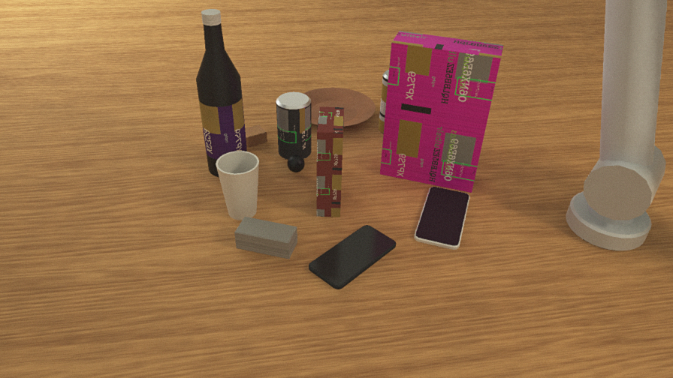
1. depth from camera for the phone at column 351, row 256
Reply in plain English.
0.843 metres or so.
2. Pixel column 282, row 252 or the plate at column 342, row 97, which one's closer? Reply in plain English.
The closer one is pixel column 282, row 252.
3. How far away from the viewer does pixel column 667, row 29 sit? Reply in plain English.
Roughly 1.731 metres from the viewpoint.
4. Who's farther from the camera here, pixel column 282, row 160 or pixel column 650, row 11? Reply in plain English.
Pixel column 282, row 160, by depth.
